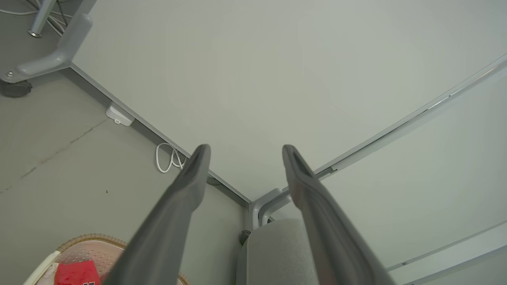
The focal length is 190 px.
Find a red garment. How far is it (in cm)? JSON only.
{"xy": [78, 273], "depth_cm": 34.3}
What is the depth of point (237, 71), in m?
0.66
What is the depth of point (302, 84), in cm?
68.6
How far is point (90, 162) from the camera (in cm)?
57.1
